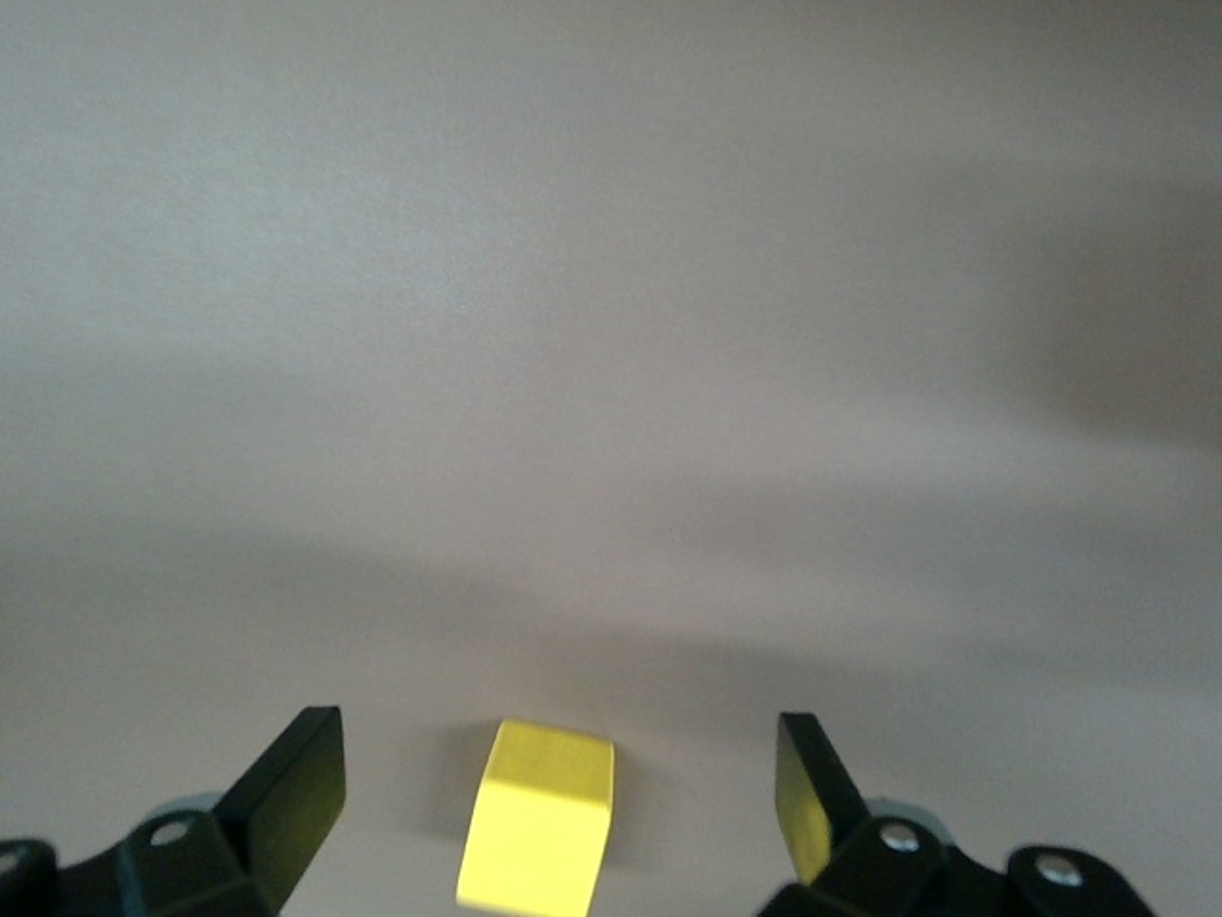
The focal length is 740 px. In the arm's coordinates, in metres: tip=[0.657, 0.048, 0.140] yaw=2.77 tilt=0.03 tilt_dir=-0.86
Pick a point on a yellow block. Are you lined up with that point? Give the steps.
Yellow block: at (541, 820)
Spot straight below the gripper: (594, 573)
Gap right in the picture ≈ -0.019 m
Gap up in the picture ≈ -0.080 m
Picture right, in the arm's axes = (cos(yaw), sin(yaw)) = (cos(2.77), sin(2.77)) = (-0.932, 0.363)
Picture up, in the arm's axes = (-sin(yaw), cos(yaw)) = (-0.363, -0.932)
Move = gap right × picture right + gap up × picture up = -0.019 × (-0.932, 0.363) + (-0.080) × (-0.363, -0.932) = (0.047, 0.068) m
New position = tip + move = (0.657, 0.048) + (0.047, 0.068) = (0.704, 0.116) m
Distance to move = √(0.047² + 0.068²) = 0.083 m
Lined up (within 0.02 m)? 0.083 ≥ 0.02, so no
